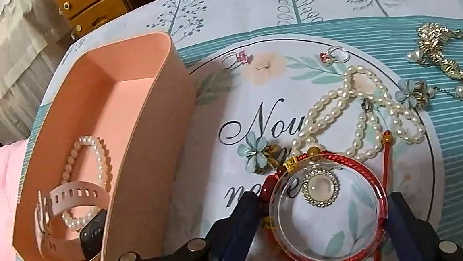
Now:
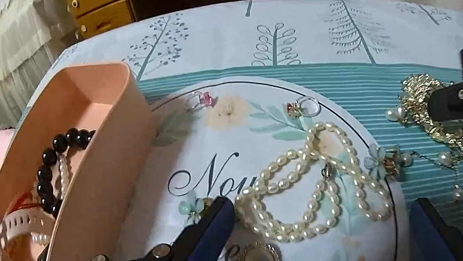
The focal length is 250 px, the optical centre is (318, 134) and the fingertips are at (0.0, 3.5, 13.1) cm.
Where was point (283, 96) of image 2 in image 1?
[313, 48]
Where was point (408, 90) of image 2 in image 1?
[423, 36]
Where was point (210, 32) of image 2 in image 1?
[228, 1]
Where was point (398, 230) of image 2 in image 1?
[433, 150]
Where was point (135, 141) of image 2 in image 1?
[180, 102]
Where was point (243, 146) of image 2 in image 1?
[287, 92]
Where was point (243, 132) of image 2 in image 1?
[284, 81]
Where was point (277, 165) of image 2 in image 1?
[322, 104]
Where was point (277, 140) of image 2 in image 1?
[316, 84]
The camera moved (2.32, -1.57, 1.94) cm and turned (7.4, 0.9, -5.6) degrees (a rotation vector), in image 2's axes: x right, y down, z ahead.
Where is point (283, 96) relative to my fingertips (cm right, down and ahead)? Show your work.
Same point in image 1: (313, 48)
Lens distortion: small
With the camera's turn undone = (313, 48) rotated by (-7.4, -0.9, 5.6) degrees = (316, 82)
Parallax in x = 316 - 283 = 33 px
Pixels from centre = 316 - 318 = -2 px
Depth = (focal length × move right - pixels from centre × move ahead) / parallax = (250 × 2.32 - (-2) × 1.94) / 33 = (580 - (-3.88)) / 33 = 583.88 / 33 = 17.7 cm
Right of the camera = (x - centre x) × depth / focal length = (283 - 318) × 17.7 / 250 = -2.5 cm
Down from the camera = (y - centre y) × depth / focal length = (96 - 134) × 17.7 / 250 = -2.7 cm
Offset = (right, down, depth) - fingertips = (-2.5, -2.7, 17.7) - (0.0, 3.5, 13.1) = (-2.5, -6.2, 4.6) cm
Would closing now pinch that exact spot? no
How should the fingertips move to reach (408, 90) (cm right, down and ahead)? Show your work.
Same point in image 1: (423, 36)
Lens distortion: too large to triangulate
Estimated depth ≈ 16.2 cm
Right of the camera ≈ 6.2 cm
Down from the camera ≈ -3.0 cm
Offset = (right, down, depth) - fingertips = (6.2, -3.0, 16.2) - (0.0, 3.5, 13.1) = (6.2, -6.5, 3.1) cm
Would closing now pinch that exact spot? no
